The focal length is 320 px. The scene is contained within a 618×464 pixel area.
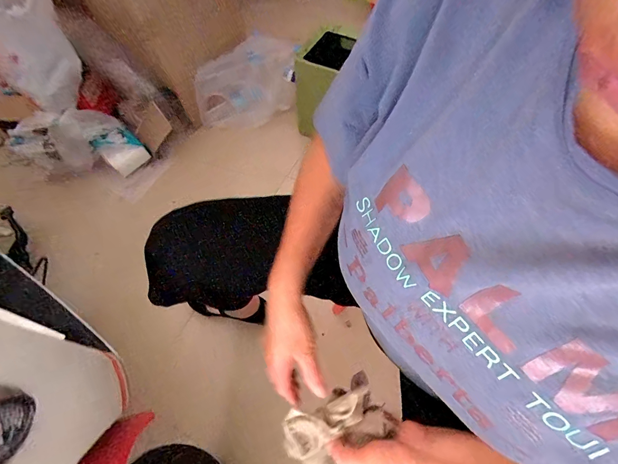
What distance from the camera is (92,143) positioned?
1.11 m

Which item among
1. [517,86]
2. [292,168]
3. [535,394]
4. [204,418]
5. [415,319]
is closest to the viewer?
[517,86]

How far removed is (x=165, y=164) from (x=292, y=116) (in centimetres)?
51.0

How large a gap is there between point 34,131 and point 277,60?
0.85 m

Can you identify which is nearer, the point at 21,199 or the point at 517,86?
the point at 517,86

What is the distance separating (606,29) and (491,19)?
0.174 feet

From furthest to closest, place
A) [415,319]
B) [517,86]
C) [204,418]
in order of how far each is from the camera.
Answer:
[204,418] > [415,319] > [517,86]

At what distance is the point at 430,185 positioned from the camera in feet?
0.73

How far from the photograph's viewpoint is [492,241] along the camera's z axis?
0.630 ft

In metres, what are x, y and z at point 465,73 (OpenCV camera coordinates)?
(0.093, -0.094, 0.192)

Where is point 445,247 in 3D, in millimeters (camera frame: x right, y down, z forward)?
(91, 10, 216)

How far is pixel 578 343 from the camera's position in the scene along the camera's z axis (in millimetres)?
177

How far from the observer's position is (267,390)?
89.3cm

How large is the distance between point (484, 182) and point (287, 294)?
10.13 inches

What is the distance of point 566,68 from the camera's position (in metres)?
0.16

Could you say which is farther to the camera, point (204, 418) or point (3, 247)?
point (3, 247)

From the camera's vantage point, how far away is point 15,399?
10.37 inches

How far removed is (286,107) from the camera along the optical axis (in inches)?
50.47

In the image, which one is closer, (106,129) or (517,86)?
(517,86)

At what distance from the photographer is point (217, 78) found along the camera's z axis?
1.06 m

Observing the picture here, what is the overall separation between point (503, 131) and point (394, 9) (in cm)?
11.3

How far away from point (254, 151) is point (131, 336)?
0.74 meters

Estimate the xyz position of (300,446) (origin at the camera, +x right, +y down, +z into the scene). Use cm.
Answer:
(-1.0, 26.5, 40.1)
